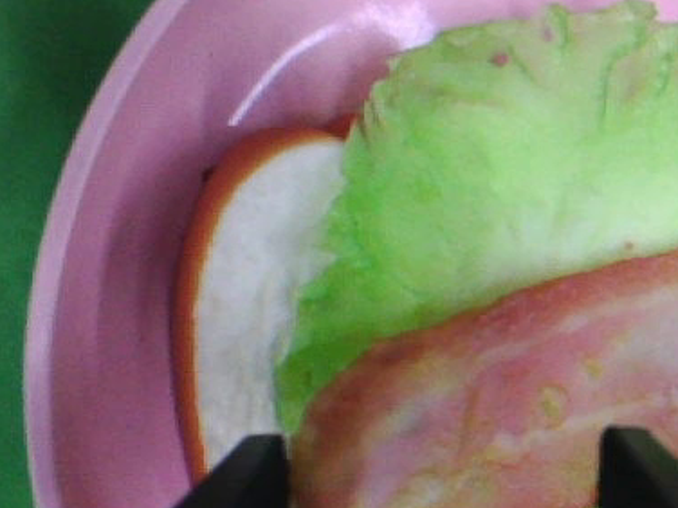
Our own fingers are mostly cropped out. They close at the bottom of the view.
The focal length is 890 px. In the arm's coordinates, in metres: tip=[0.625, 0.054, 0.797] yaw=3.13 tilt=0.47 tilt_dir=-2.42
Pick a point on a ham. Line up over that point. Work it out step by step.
Ham: pixel (453, 440)
Where the gripper would land: (378, 446)
Error right in the picture ~ 0.015 m
Error up in the picture ~ -0.001 m
Picture right, in the arm's axes = (cos(yaw), sin(yaw)) = (cos(3.13), sin(3.13)) = (-1.000, 0.012)
Picture up, in the arm's axes = (-sin(yaw), cos(yaw)) = (-0.012, -1.000)
Move = error right * picture right + error up * picture up = 0.015 * (-1.000, 0.012) + (-0.001) * (-0.012, -1.000) = (-0.015, 0.001) m
Goal = tip + move = (0.625, 0.054) + (-0.015, 0.001) = (0.610, 0.055) m
Distance to move = sqrt((-0.015)**2 + 0.001**2) = 0.015 m
Lined up before moving (within 0.02 m)? 0.015 < 0.02, so yes
